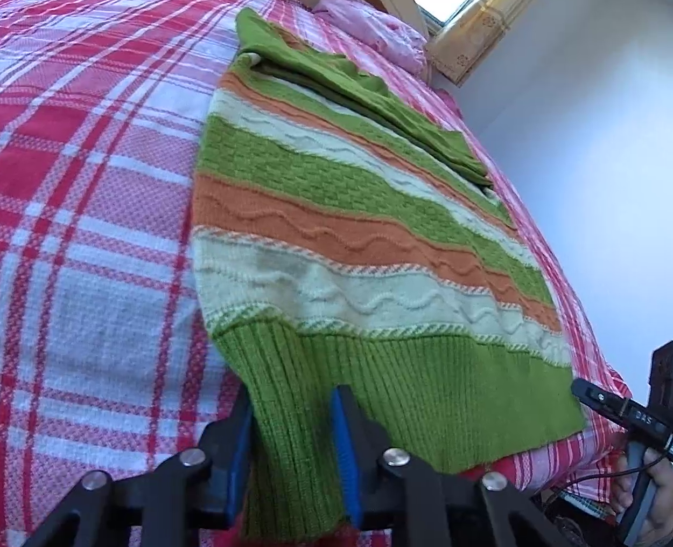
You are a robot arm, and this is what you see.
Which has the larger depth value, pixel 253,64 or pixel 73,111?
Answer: Pixel 253,64.
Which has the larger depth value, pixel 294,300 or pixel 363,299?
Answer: Pixel 363,299.
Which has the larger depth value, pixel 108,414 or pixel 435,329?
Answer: Pixel 435,329.
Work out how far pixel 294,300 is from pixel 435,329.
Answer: Approximately 0.08m.
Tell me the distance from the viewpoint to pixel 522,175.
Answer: Approximately 1.83m.
